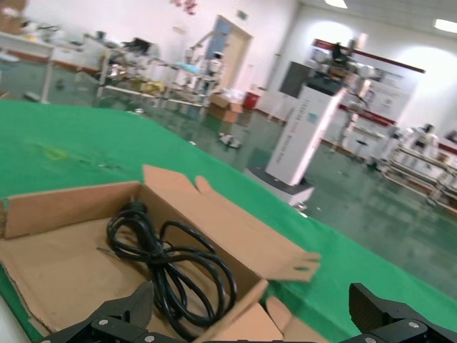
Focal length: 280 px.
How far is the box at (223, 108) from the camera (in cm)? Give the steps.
Real size ≈ 60.7 cm
Endpoints: (211, 103), (238, 115)
Size in pixels = sqrt((238 - 211)^2 + (115 - 103)^2) = 30 px
Depth = focal length * real size / size in pixels = 280 * 60.7 / 30 = 566.5 cm
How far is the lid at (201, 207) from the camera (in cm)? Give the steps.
Real size ≈ 31.2 cm
Endpoints: (143, 168), (310, 279)
Size in pixels = sqrt((310 - 143)^2 + (279 - 168)^2) = 201 px
Depth = focal length * real size / size in pixels = 280 * 31.2 / 201 = 43.5 cm
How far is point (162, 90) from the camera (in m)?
4.764
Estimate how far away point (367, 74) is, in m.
2.347
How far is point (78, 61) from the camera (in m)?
4.460
